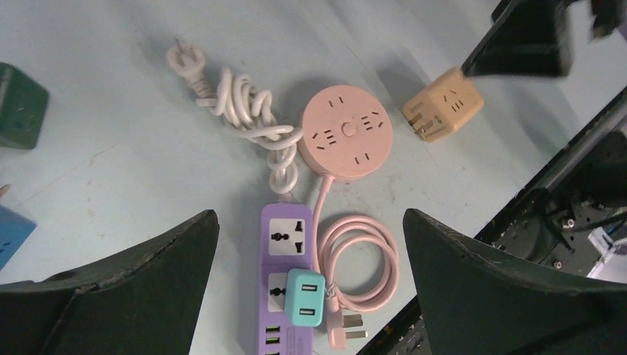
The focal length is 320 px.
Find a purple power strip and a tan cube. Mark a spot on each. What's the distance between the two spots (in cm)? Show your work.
Purple power strip: at (287, 251), depth ≈ 29.4 cm
Tan cube: at (443, 115), depth ≈ 33.4 cm
Offset across the image ≈ 20.9 cm
Depth offset = 33.4 - 29.4 = 4.0 cm
Straight-line distance = √(offset across the image² + depth offset²) = √(20.9² + 4.0²) = 21.3 cm
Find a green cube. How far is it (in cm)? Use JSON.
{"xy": [19, 103], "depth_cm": 25.4}
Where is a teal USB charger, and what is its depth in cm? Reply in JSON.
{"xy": [304, 307], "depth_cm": 24.5}
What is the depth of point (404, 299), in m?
0.346
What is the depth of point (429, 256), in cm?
11.5
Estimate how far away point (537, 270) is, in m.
0.078
